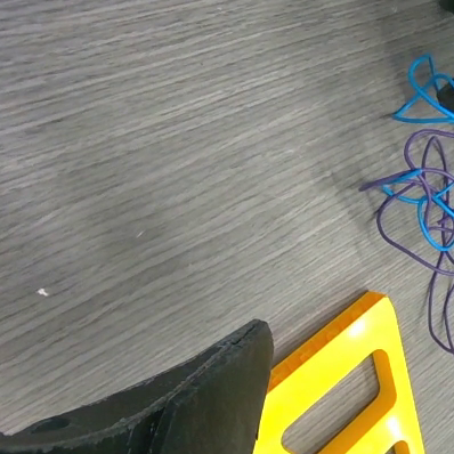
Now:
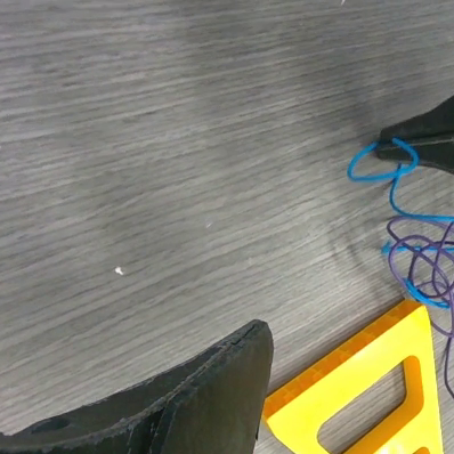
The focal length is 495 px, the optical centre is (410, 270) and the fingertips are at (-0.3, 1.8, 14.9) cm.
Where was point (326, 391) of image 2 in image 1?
[290, 393]
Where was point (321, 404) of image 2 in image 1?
[284, 406]
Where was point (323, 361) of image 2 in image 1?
[285, 361]
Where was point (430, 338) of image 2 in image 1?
[397, 324]
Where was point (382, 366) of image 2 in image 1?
[349, 362]
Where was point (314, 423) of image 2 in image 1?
[278, 427]
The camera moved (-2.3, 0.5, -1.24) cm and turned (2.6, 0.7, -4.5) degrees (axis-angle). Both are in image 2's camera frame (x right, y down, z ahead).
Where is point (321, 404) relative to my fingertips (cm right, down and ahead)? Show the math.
Match in image 1: (284, 406)
Lens distortion: small
Without the rotation = (284, 406) rotated by (-2.6, -0.7, 4.5) degrees = (264, 420)
Shift in x = 264 - 321 = -57 px
Pixels from centre = 264 - 410 = -146 px
Depth = (focal length × move right - pixels from centre × move ahead) / shift = (495 × (-2.3) - (-146) × (-1.24)) / (-57) = (-1138.5 - 181.04) / (-57) = -1319.54 / (-57) = 23.1 cm
Right of the camera = (x - centre x) × depth / focal length = (321 - 410) × 23.1 / 495 = -4.2 cm
Down from the camera = (y - centre y) × depth / focal length = (404 - 270) × 23.1 / 495 = 6.3 cm
Offset = (right, down, depth) - fingertips = (-4.2, 6.3, 23.1) - (-0.3, 1.8, 14.9) = (-3.9, 4.5, 8.2) cm
Between the fingers? no
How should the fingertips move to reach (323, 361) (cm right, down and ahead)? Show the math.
Match in image 1: (285, 361)
Lens distortion: small
Without the rotation = (285, 361) rotated by (-2.6, -0.7, 4.5) degrees = (270, 374)
Shift in x = 270 - 323 = -53 px
Pixels from centre = 270 - 410 = -140 px
Depth = (focal length × move right - pixels from centre × move ahead) / shift = (495 × (-2.3) - (-140) × (-1.24)) / (-53) = (-1138.5 - 173.6) / (-53) = -1312.1 / (-53) = 24.8 cm
Right of the camera = (x - centre x) × depth / focal length = (323 - 410) × 24.8 / 495 = -4.4 cm
Down from the camera = (y - centre y) × depth / focal length = (361 - 270) × 24.8 / 495 = 4.6 cm
Offset = (right, down, depth) - fingertips = (-4.4, 4.6, 24.8) - (-0.3, 1.8, 14.9) = (-4.1, 2.8, 9.9) cm
Between the fingers? no
